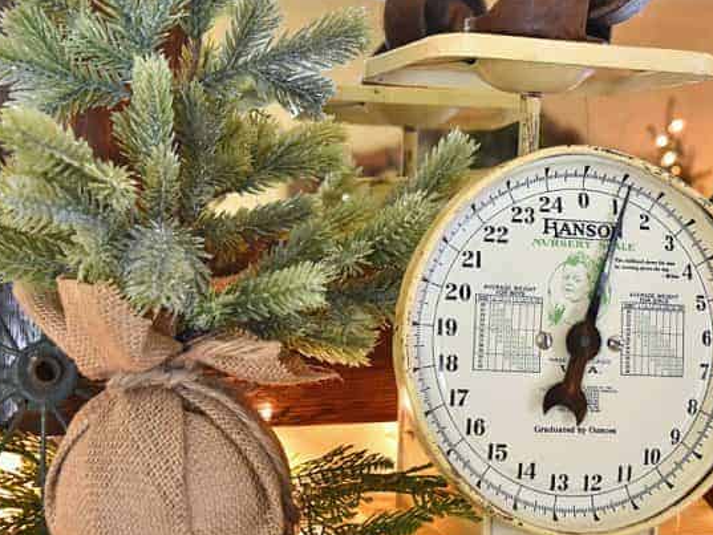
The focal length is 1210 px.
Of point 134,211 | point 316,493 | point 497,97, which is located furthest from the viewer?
point 497,97

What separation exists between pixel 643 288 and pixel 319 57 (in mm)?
298

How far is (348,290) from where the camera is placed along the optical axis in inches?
36.2

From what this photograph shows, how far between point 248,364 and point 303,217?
125 mm

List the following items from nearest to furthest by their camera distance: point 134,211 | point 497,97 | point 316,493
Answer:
1. point 134,211
2. point 316,493
3. point 497,97

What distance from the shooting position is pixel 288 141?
90 centimetres

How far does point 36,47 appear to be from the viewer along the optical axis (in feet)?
2.72

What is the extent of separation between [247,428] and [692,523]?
474mm

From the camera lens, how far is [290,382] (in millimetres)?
891

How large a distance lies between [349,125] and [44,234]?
0.42m

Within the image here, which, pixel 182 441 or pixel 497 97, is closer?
pixel 182 441

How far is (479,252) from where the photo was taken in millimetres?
880

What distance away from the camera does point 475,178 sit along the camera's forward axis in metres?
0.94

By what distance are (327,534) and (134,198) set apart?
31 centimetres

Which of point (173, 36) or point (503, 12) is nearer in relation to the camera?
point (503, 12)

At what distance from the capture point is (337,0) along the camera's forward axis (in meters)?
1.18

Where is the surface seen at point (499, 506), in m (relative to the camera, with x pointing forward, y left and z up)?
(0.87, -0.10, -0.17)

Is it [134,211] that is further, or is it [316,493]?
[316,493]

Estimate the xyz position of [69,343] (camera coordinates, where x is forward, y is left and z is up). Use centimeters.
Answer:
(85, 19, -5)

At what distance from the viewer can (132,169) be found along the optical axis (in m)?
0.96

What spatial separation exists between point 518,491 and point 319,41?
0.36 m

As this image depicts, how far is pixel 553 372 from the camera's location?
0.90 metres

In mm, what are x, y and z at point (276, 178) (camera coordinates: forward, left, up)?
(901, 58, 66)
